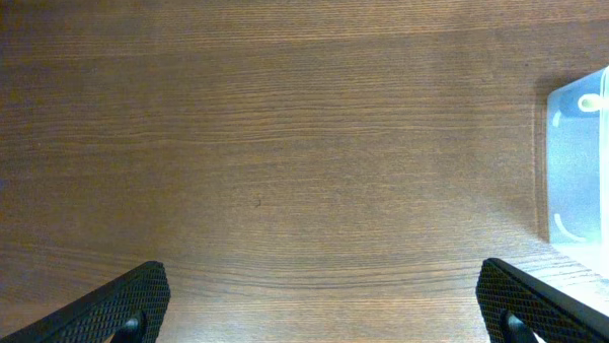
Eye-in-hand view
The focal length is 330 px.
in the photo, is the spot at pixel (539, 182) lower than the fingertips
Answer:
No.
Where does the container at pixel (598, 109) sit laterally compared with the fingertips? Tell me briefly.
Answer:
Around 21.0 cm to the right.
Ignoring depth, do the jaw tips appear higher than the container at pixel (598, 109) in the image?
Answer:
No.
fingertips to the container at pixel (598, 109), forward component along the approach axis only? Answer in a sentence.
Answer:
The container at pixel (598, 109) is 17.2 cm ahead.
